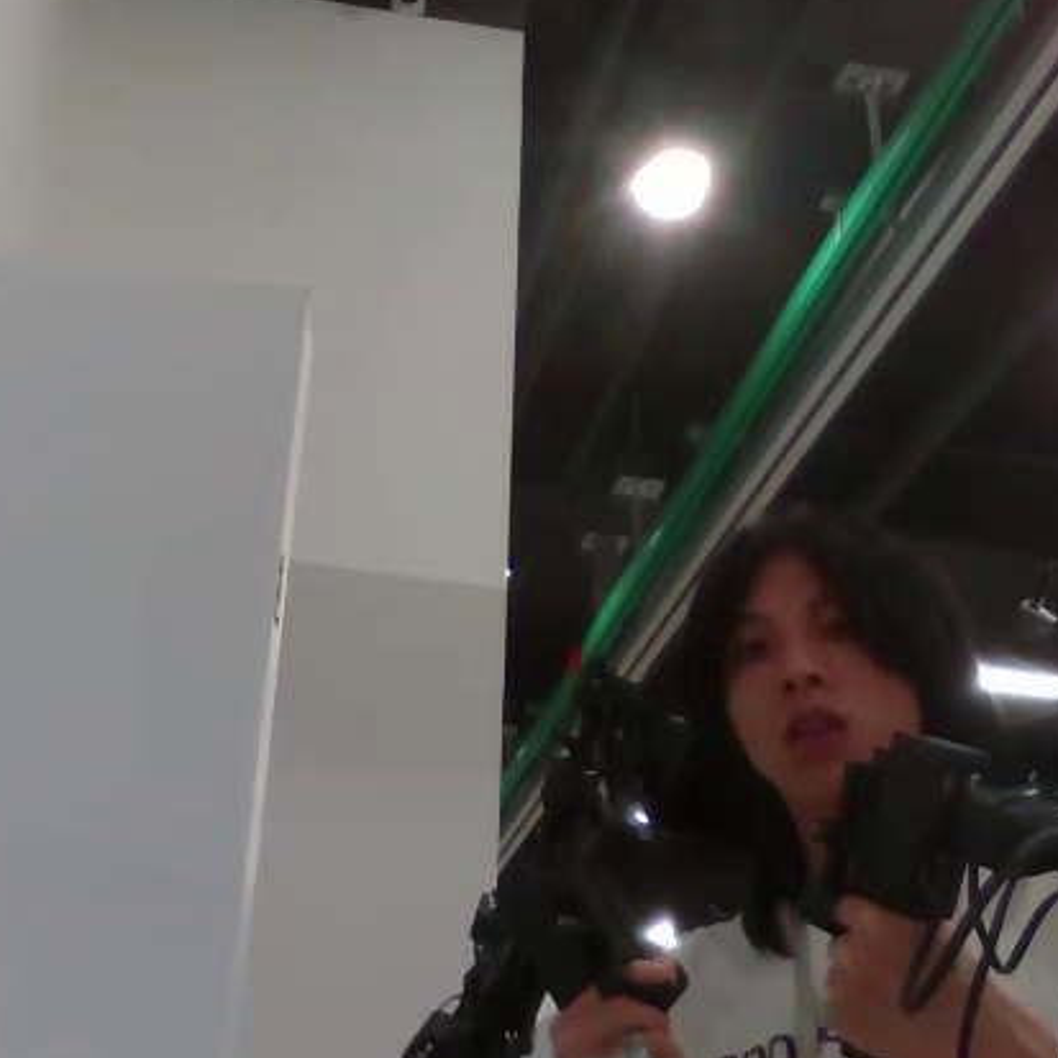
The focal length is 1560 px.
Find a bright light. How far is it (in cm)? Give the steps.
Location: (669, 185)
Edges: (645, 212), (703, 154)
Size in the image = sqrt((703 - 645)**2 + (212 - 154)**2) = 82 px
Actual size ~ 18.7 cm
Depth = focal length * actual size / size in the image = 1560 * 18.7 / 82 = 355.8 cm
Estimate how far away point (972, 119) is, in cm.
298.2
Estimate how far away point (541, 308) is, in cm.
448.9
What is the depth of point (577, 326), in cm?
450.7
